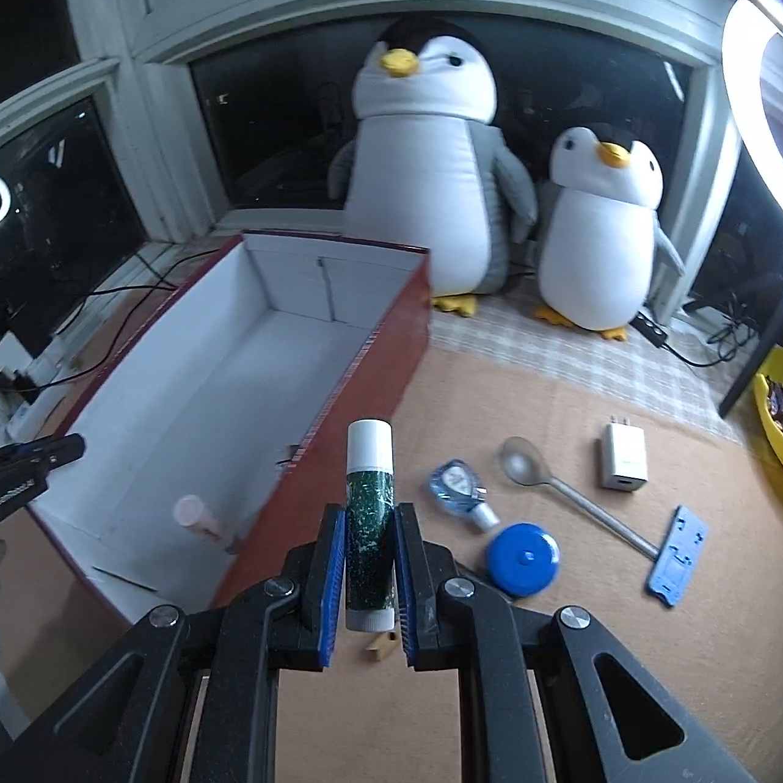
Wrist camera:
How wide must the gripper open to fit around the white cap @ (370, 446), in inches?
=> roughly 0.6in
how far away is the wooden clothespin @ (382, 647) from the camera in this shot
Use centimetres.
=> 20.3cm from the camera.
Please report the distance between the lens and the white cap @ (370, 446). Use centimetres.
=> It's about 13.0cm away.
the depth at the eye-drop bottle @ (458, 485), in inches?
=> Close to 9.9in.
